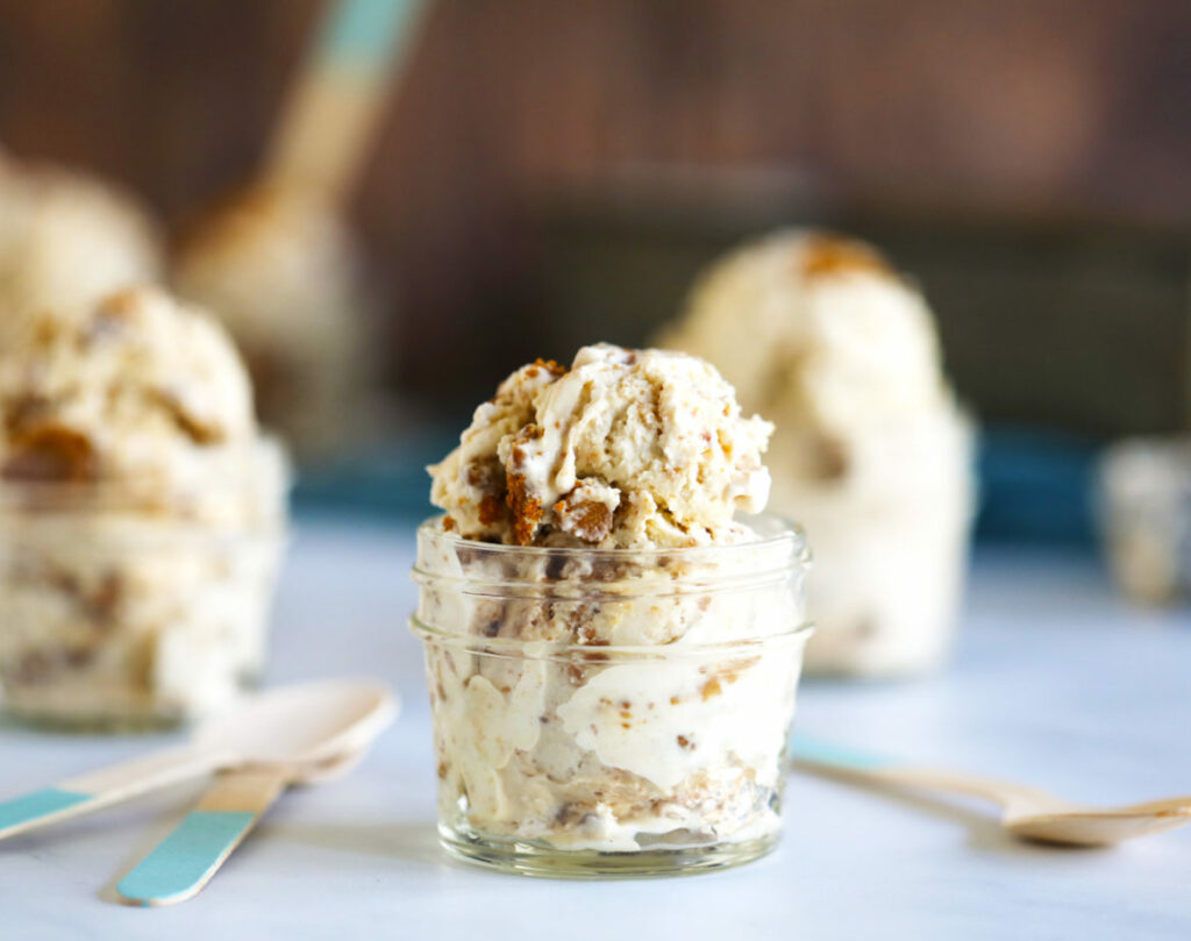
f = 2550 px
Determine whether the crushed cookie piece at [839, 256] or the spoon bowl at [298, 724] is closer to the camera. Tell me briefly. The spoon bowl, I think.
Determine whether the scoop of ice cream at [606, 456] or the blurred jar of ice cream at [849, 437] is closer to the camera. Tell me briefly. The scoop of ice cream, I think.
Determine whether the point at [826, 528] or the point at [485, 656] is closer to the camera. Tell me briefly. The point at [485, 656], I think.
